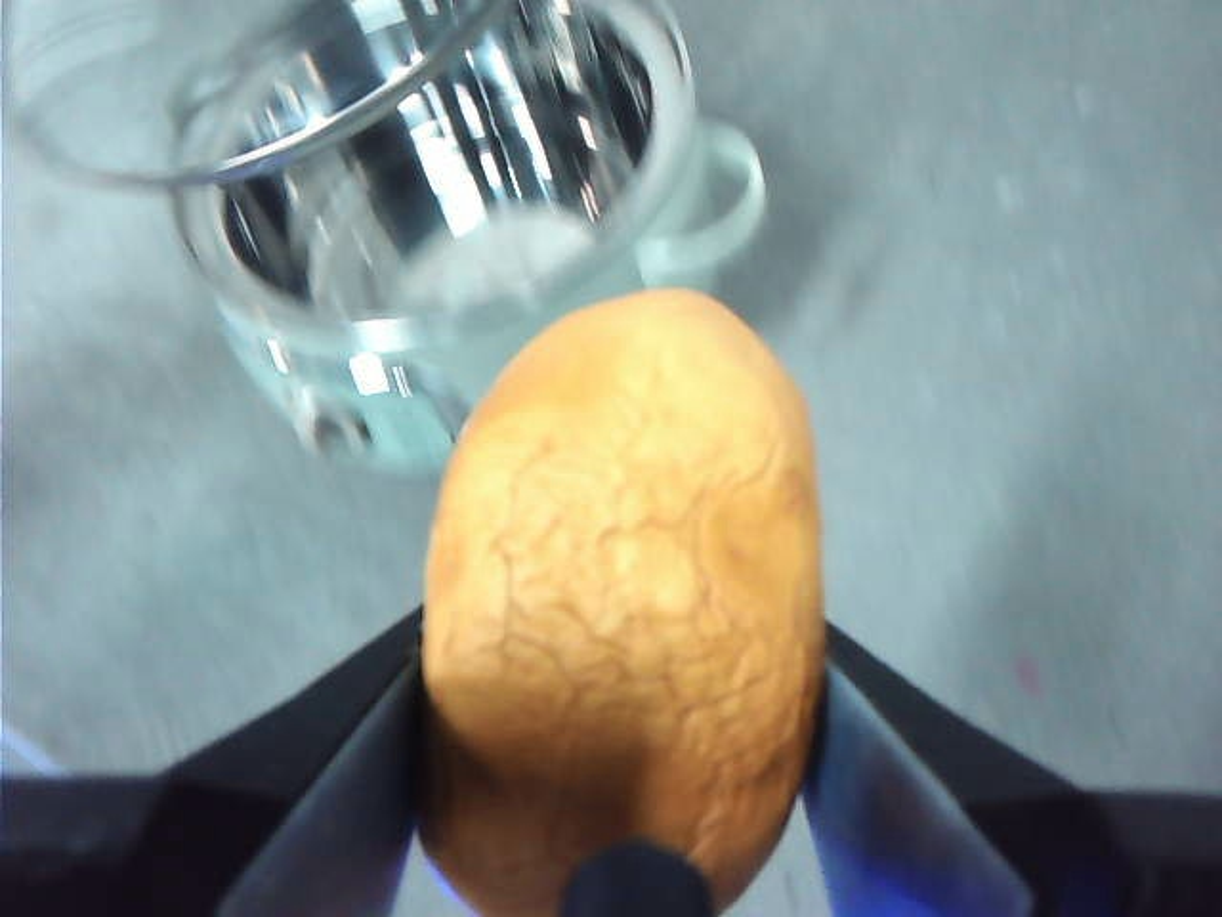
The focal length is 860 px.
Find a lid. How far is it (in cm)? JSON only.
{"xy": [159, 67], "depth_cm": 66.0}
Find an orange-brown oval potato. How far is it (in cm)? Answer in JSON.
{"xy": [625, 587], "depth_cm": 8.8}
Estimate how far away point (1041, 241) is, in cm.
47.0
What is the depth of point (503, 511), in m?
0.091
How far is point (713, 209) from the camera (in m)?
0.379
